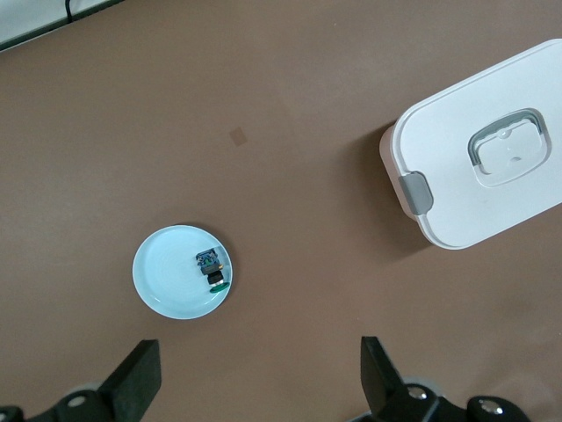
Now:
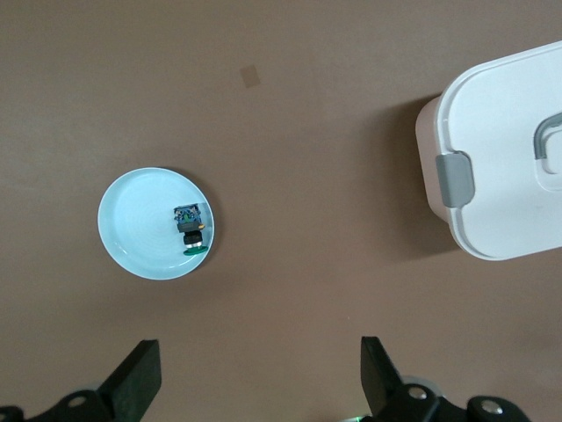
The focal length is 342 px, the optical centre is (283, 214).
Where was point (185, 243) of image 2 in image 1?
[210, 283]
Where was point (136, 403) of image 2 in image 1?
on the gripper
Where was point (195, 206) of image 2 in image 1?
[212, 250]
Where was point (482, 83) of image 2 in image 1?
[420, 118]
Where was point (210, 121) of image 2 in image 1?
[212, 179]
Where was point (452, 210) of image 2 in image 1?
[419, 216]
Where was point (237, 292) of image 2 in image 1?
[260, 315]
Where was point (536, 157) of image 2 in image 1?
[474, 164]
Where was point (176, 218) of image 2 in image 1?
[198, 264]
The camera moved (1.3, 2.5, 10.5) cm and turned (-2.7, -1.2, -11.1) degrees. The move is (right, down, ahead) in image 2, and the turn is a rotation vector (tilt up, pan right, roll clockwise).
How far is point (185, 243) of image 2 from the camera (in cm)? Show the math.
Same point in image 1: (210, 283)
Lens distortion: small
Without the rotation = (210, 283) rotated by (2.7, 1.2, 11.1) degrees = (208, 252)
Parallax in x = 208 - 185 = 23 px
Pixels from centre = 208 - 283 = -75 px
Depth = (focal length * move right - pixels from centre * move ahead) / parallax = (342 * 1.3 - (-75) * 10.5) / 23 = (444.6 - (-787.5)) / 23 = 1232.1 / 23 = 53.6 cm
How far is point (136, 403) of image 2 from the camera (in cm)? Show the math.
Same point in image 1: it moves with the camera, so can't triangulate
Depth by eye: about 12.5 cm
